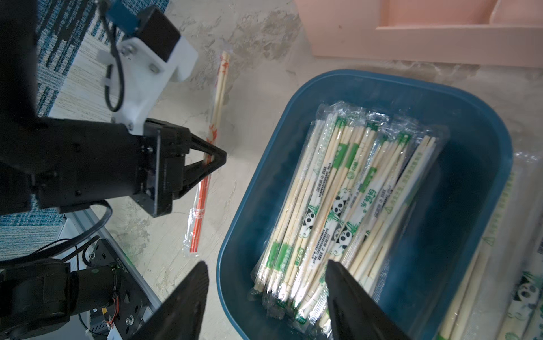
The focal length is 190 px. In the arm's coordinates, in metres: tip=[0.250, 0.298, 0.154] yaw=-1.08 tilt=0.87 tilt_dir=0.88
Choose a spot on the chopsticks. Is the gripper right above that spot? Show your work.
Chopsticks: pixel (338, 191)
Going straight down, the gripper lands at: (318, 256)
Gap right in the picture: about 0.027 m
Gap up in the picture: about 0.063 m
Picture right, in the arm's axes = (cos(yaw), sin(yaw)) = (cos(-1.08), sin(-1.08)) = (0.471, -0.882)
Picture up, in the arm's axes = (-sin(yaw), cos(yaw)) = (0.882, 0.471)
Move = gap right * picture right + gap up * picture up = 0.027 * (0.471, -0.882) + 0.063 * (0.882, 0.471) = (0.068, 0.006) m
New position = tip + move = (0.250, 0.298) + (0.068, 0.006) = (0.318, 0.304) m
Distance to move = sqrt(0.068^2 + 0.006^2) = 0.068 m
Lined up (within 0.02 m)? 0.068 >= 0.02, so no
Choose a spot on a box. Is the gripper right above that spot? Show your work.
Box: pixel (382, 77)
Going straight down, the gripper lands at: (318, 256)
Gap right in the picture: about 0.077 m
Gap up in the picture: about 0.139 m
Picture right, in the arm's axes = (cos(yaw), sin(yaw)) = (cos(-1.08), sin(-1.08)) = (0.471, -0.882)
Picture up, in the arm's axes = (-sin(yaw), cos(yaw)) = (0.882, 0.471)
Move = gap right * picture right + gap up * picture up = 0.077 * (0.471, -0.882) + 0.139 * (0.882, 0.471) = (0.159, -0.002) m
New position = tip + move = (0.250, 0.298) + (0.159, -0.002) = (0.409, 0.296) m
Distance to move = sqrt(0.159^2 + (-0.002)^2) = 0.159 m
Lined up (within 0.02 m)? 0.159 >= 0.02, so no
